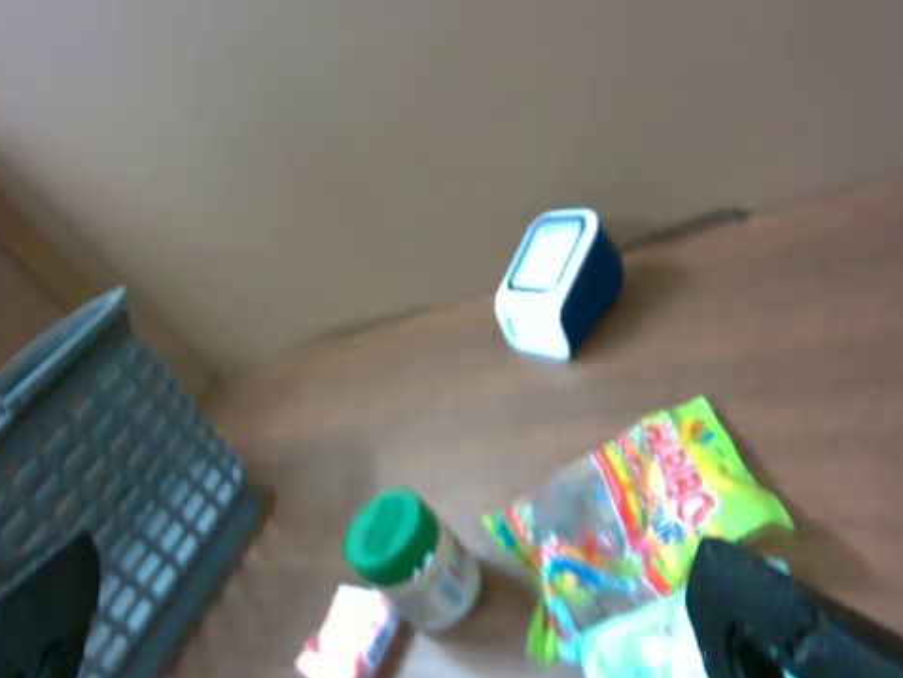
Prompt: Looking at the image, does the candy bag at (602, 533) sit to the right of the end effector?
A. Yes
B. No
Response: A

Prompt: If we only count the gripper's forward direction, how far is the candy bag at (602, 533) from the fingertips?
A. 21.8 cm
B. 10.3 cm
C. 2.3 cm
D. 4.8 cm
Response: A

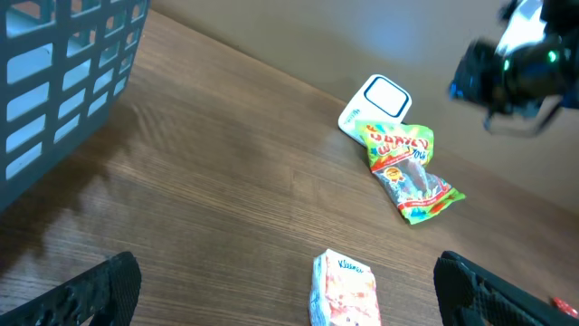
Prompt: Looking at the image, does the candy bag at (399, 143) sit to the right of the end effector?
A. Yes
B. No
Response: A

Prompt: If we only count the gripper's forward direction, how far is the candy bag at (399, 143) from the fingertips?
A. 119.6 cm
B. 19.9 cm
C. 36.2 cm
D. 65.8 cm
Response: C

